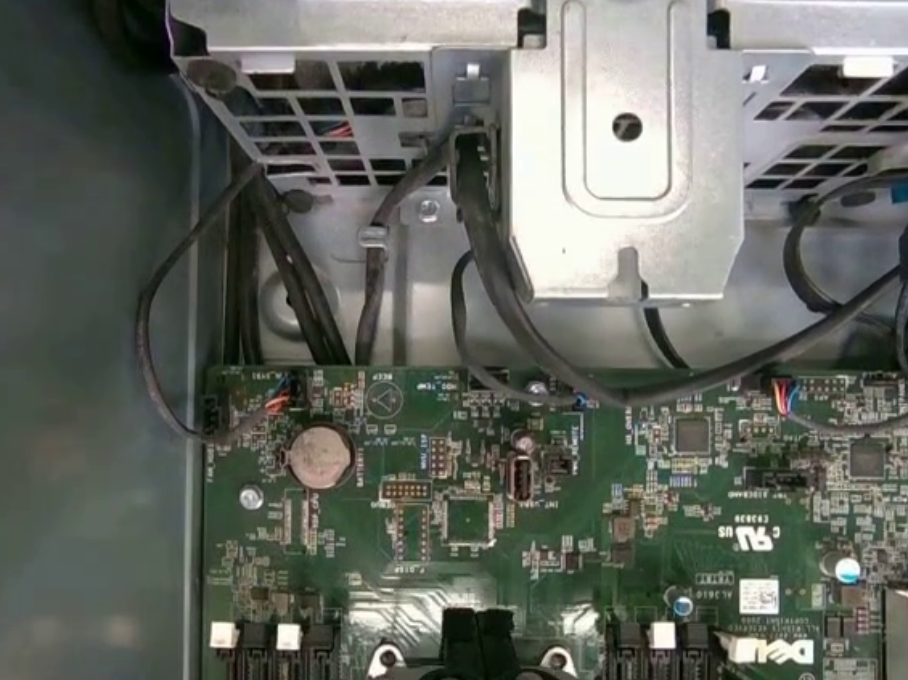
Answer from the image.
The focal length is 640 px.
[request] Of the green board at (574, 529) and the grey metal drive cage at (622, 158), which one is farther from the camera?
[reply] The green board.
[request] The round coin battery at (320, 457): how wide in meters?
[reply] 0.022 m.
[request] What distance separates the round coin battery at (320, 457) from the camera in meters?
[reply] 0.206 m.
